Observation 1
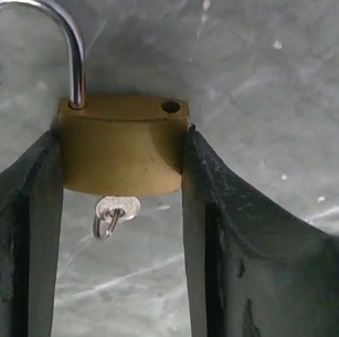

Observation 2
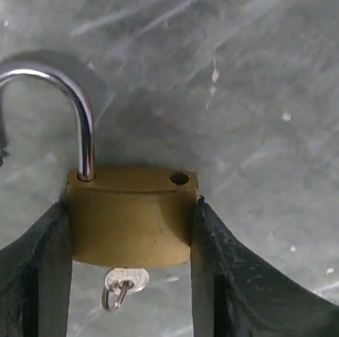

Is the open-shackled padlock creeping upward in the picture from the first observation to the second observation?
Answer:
no
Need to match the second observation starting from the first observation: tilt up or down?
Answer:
up
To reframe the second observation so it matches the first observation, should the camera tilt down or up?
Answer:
down
